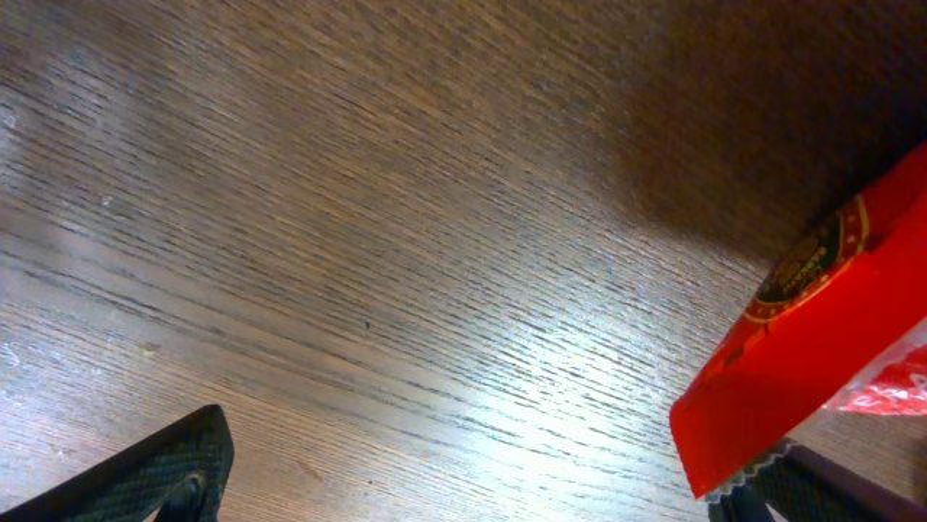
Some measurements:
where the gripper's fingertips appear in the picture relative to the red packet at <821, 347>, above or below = below
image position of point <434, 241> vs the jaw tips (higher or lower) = higher
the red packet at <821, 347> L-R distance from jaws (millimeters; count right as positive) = 56
